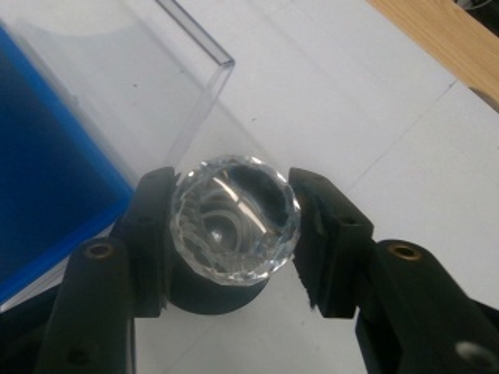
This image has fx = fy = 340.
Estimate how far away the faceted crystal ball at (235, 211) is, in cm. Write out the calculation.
Actual size ≈ 3.3 cm
Opposite edges: (235, 156), (235, 284)
Size in pixels = 284 - 156 = 128 px
Depth = focal length × actual size / size in pixels = 340 × 3.3 / 128 = 8.8 cm
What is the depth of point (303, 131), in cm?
20.9
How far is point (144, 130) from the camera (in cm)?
19.5
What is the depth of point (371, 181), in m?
0.204
